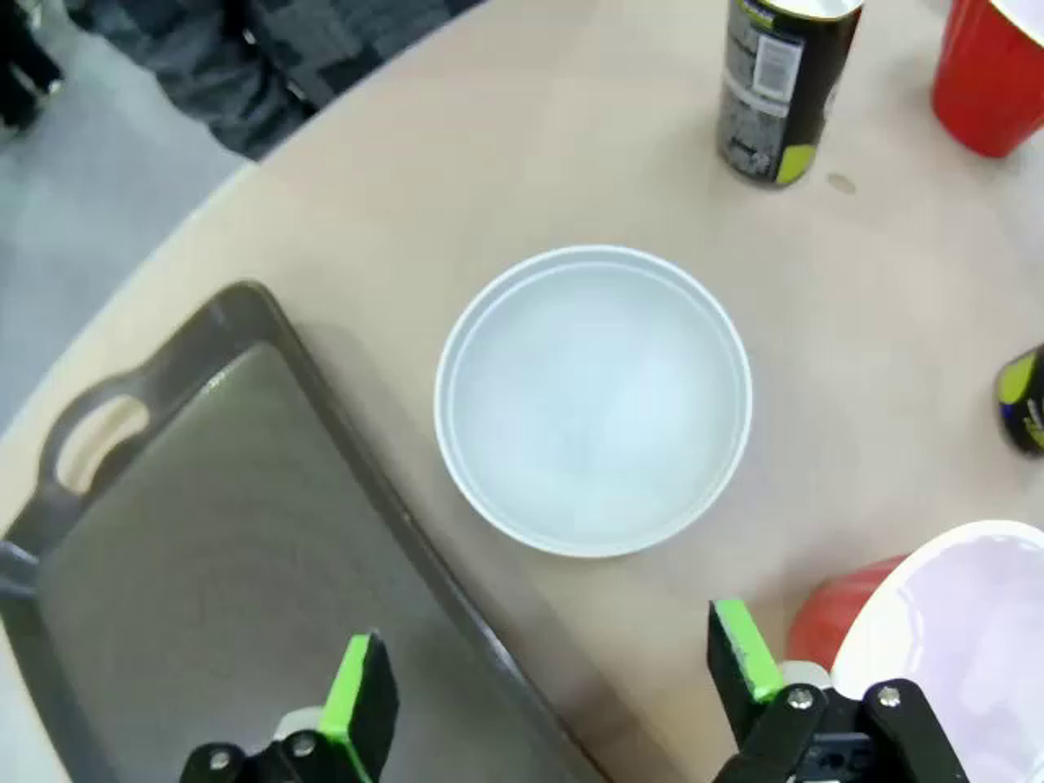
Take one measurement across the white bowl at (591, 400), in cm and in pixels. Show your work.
True span: about 13.0 cm
Edge pixels: (593, 245), (593, 557)
Span in pixels = 557 - 245 = 312 px
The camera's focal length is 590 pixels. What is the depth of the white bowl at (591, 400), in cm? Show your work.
Depth = focal length * true span / span in pixels = 590 * 13.0 / 312 = 24.6 cm
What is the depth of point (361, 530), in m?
0.244
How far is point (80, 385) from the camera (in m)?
0.267
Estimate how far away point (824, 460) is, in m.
0.241
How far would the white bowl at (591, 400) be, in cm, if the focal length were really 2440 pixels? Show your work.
Depth = focal length * true span / span in pixels = 2440 * 13.0 / 312 = 101.7 cm
